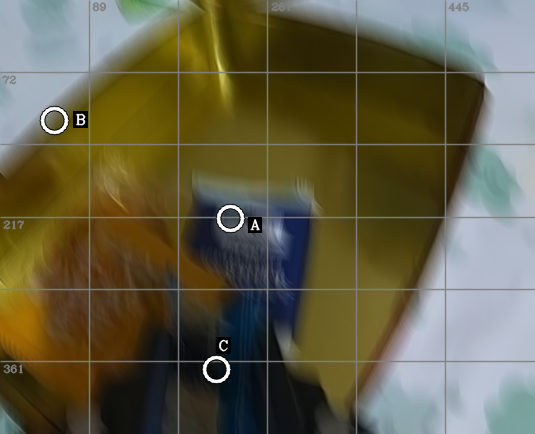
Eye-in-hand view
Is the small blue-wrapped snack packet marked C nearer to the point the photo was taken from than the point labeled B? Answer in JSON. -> {"answer": true}
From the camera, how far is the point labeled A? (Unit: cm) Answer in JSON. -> {"answer_cm": 19.6}
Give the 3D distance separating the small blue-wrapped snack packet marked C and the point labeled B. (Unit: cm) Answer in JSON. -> {"answer_cm": 14.7}
